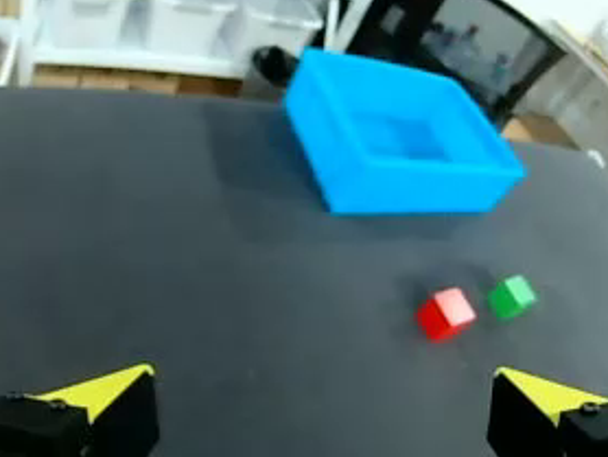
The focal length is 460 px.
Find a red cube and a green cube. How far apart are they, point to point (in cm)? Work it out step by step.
Red cube: pixel (447, 313), depth ≈ 34.7 cm
Green cube: pixel (510, 298), depth ≈ 40.0 cm
Gap across the image ≈ 7.7 cm
Depth gap = 40.0 − 34.7 = 5.3 cm
Distance = √(gap across the image² + depth gap²) = √(7.7² + 5.3²) = 9.3 cm
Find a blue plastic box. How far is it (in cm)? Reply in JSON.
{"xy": [399, 141], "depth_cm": 54.2}
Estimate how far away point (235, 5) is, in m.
1.431
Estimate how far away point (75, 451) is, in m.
0.066
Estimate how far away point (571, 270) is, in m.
0.532
